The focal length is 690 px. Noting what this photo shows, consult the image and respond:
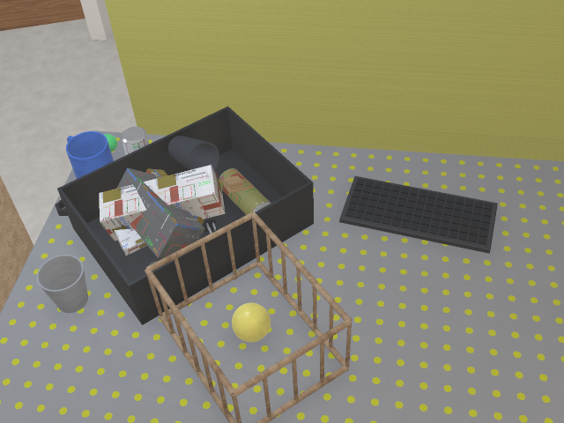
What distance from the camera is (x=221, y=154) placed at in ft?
5.14

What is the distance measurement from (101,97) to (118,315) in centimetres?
209.2

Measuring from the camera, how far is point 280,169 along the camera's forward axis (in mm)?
1410

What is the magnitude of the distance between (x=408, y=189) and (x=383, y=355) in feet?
1.29

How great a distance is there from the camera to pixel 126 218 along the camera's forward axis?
4.237 feet

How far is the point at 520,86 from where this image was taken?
5.586ft

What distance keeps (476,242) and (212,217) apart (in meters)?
0.52

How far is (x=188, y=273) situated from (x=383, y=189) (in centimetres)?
46.1

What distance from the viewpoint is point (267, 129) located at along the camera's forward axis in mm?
1927

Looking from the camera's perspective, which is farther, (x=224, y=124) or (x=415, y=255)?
(x=224, y=124)

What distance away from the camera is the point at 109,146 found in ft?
5.13

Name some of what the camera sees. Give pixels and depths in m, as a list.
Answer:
- cup (199,155): 1.439 m
- ball (250,322): 1.185 m

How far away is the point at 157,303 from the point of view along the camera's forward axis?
4.046 feet

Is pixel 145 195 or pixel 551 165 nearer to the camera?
pixel 145 195

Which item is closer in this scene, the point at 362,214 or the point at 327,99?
the point at 362,214

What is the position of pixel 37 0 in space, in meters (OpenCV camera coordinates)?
(-1.246, -1.076, 3.514)

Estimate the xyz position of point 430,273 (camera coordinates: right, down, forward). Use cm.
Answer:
(28.4, 11.9, 131.8)

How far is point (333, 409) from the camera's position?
3.735ft
